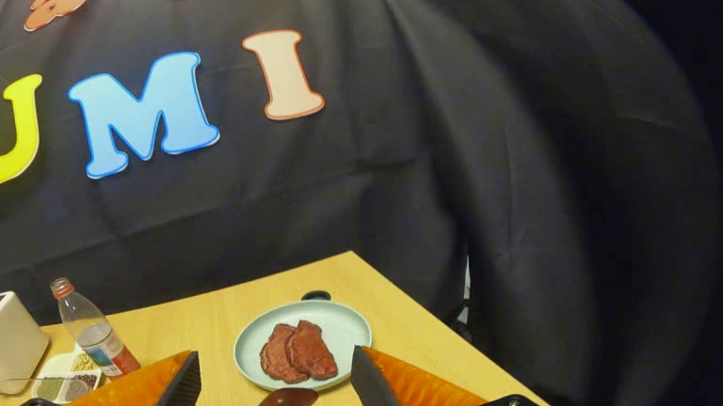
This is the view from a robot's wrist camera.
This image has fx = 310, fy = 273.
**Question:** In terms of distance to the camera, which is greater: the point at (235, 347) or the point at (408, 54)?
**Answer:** The point at (408, 54).

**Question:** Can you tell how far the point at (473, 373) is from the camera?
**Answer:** 292 millimeters.

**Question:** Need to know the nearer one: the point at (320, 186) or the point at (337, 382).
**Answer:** The point at (337, 382).

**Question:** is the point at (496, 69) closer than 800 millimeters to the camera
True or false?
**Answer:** True.

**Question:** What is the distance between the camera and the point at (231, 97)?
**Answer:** 618 millimeters.

